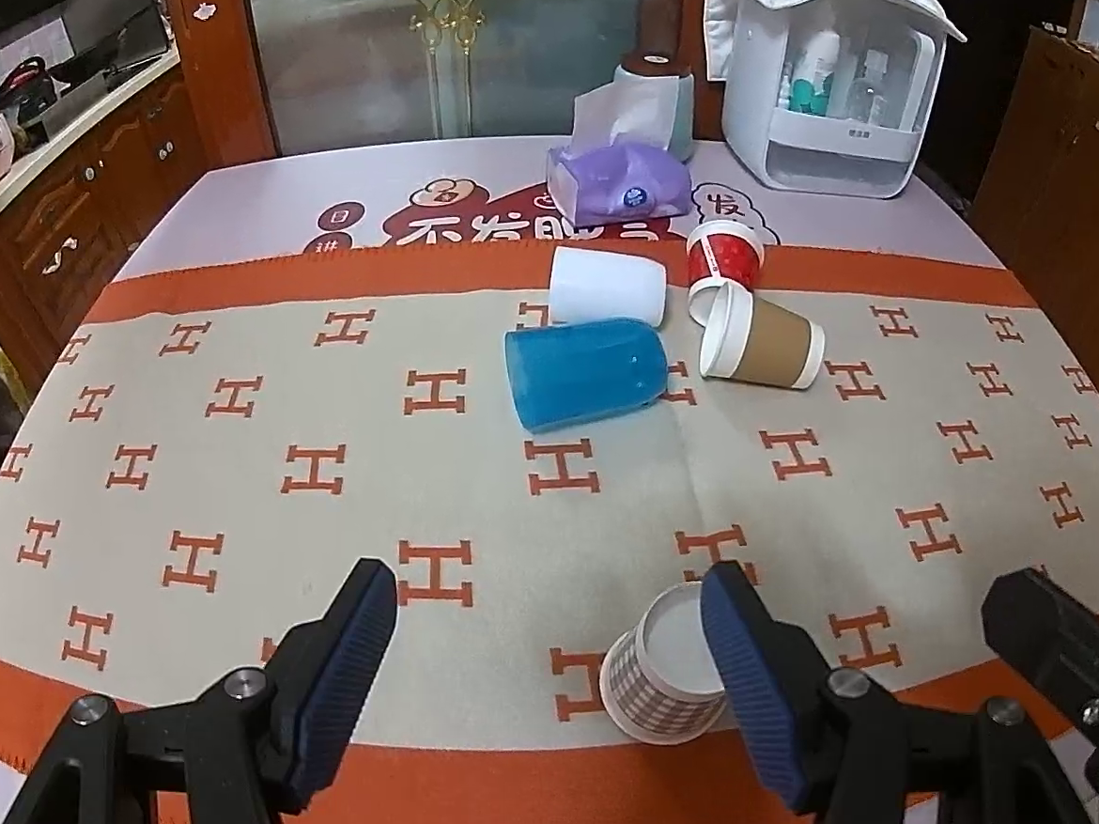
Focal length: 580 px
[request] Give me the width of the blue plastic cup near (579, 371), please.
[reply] 6.8 cm
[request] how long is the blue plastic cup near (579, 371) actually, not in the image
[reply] 11.2 cm
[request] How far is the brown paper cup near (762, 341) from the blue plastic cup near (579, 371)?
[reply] 14.3 cm
